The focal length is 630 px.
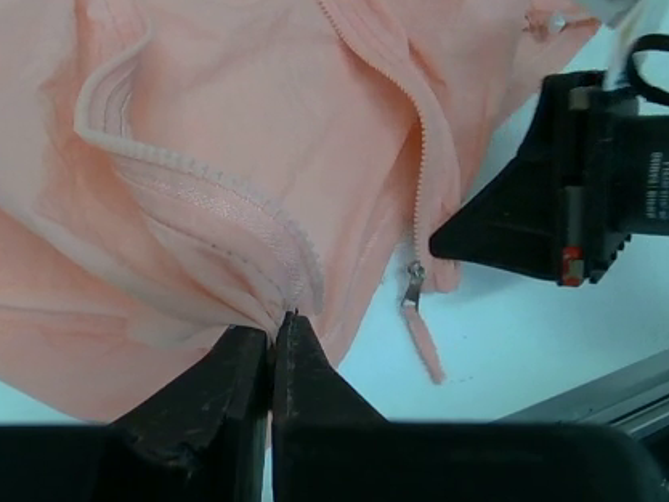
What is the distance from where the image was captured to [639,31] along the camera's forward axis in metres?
0.290

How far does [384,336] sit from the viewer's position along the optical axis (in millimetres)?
391

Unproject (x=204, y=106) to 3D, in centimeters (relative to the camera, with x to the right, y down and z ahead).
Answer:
(-7.2, -8.0, 34.6)

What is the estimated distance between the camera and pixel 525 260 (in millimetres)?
341

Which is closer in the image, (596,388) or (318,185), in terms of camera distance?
(318,185)

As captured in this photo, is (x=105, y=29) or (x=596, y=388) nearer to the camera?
(x=105, y=29)

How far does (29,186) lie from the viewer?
0.274m

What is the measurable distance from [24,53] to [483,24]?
283 mm

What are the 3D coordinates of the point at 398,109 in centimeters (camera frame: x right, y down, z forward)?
(4.0, -8.9, 39.9)

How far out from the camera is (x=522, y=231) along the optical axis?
0.336 m

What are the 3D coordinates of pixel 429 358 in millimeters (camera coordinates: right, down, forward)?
(60, 68, 404)

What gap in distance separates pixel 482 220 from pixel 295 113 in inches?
4.87

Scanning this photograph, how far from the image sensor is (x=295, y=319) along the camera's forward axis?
0.134m

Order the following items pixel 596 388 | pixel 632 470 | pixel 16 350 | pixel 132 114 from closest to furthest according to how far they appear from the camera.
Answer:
pixel 632 470 < pixel 16 350 < pixel 132 114 < pixel 596 388

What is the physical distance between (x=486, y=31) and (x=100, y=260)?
0.291m

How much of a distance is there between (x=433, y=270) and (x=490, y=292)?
7.0cm

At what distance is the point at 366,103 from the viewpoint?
39.2cm

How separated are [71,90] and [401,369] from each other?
247 mm

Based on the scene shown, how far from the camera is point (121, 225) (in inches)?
11.40

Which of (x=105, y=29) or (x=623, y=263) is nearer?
(x=105, y=29)

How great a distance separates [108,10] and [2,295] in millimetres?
152

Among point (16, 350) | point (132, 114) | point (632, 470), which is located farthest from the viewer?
point (132, 114)

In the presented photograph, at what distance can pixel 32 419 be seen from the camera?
28.8 centimetres
